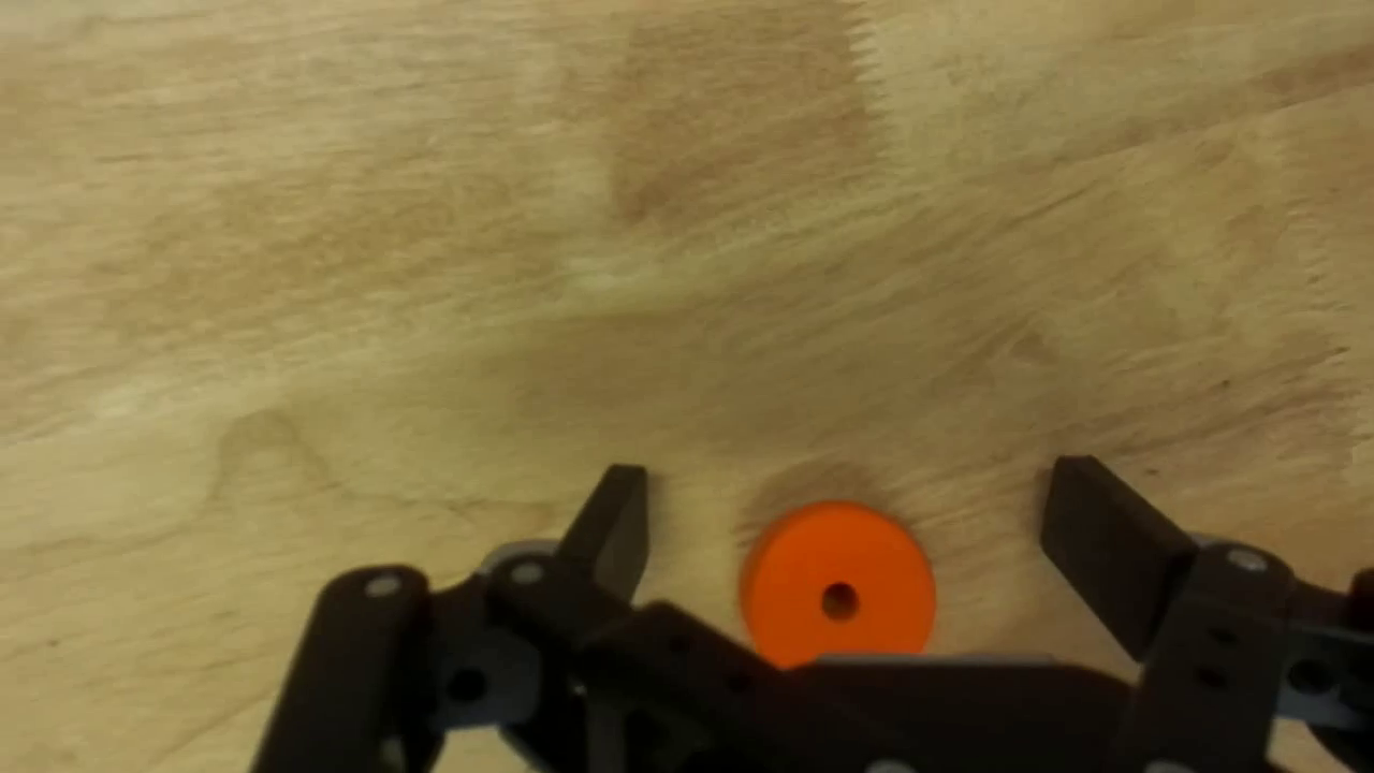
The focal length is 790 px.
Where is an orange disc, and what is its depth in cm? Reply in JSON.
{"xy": [837, 581], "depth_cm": 15.5}
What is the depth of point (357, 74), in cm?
15.8
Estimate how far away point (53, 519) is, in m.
0.155
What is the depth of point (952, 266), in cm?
16.3
